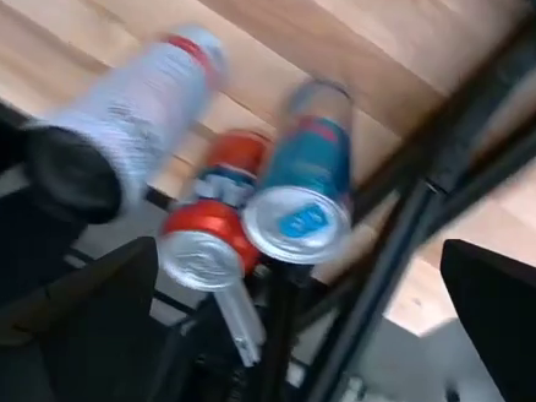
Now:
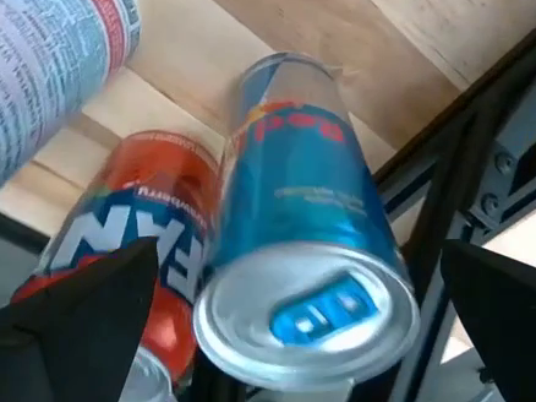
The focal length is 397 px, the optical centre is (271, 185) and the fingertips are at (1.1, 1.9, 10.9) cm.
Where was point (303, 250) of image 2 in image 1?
[296, 190]
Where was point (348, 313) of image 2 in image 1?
[315, 223]
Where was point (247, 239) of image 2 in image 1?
[271, 184]
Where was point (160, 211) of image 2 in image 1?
[239, 178]
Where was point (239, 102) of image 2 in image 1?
[283, 111]
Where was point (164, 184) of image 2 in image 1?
[241, 163]
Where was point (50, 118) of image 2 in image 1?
[180, 130]
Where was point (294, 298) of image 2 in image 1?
[290, 213]
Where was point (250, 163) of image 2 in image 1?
[282, 148]
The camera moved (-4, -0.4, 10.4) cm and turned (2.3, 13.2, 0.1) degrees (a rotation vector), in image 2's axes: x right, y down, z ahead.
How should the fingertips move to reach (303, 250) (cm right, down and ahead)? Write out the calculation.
In image 1: (296, 190)
Lens distortion: small
With the camera's turn undone = (296, 190) rotated by (-2.3, -13.2, -0.1) degrees = (204, 206)
Parallax in x = 204 - 303 = -99 px
Pixels from centre = 204 - 271 = -67 px
Depth = (focal length * move right - pixels from centre * move ahead) / parallax = (397 * (-4) - (-67) * 10.4) / (-99) = (-1588 - (-696.8)) / (-99) = -891.2 / (-99) = 9.0 cm
Right of the camera = (x - centre x) * depth / focal length = (303 - 271) * 9.0 / 397 = 0.7 cm
Down from the camera = (y - centre y) * depth / focal length = (250 - 185) * 9.0 / 397 = 1.5 cm
From the fingertips = (right, down, depth) - fingertips = (0.7, 1.5, 9.0) - (1.1, 1.9, 10.9) = (-0.4, -0.4, -1.9) cm
Is that point where the fingertips would close? maybe
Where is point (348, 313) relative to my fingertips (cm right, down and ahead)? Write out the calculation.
In image 1: (315, 223)
Lens distortion: small
With the camera's turn undone = (315, 223) rotated by (-2.3, -13.2, -0.1) degrees = (223, 239)
Parallax in x = 223 - 348 = -125 px
Pixels from centre = 223 - 271 = -48 px
Depth = (focal length * move right - pixels from centre * move ahead) / parallax = (397 * (-4) - (-48) * 10.4) / (-125) = (-1588 - (-499.2)) / (-125) = -1088.8 / (-125) = 8.7 cm
Right of the camera = (x - centre x) * depth / focal length = (348 - 271) * 8.7 / 397 = 1.7 cm
Down from the camera = (y - centre y) * depth / focal length = (313 - 185) * 8.7 / 397 = 2.8 cm
From the fingertips = (right, down, depth) - fingertips = (1.7, 2.8, 8.7) - (1.1, 1.9, 10.9) = (0.6, 0.9, -2.2) cm
Is that point where the fingertips would close? yes
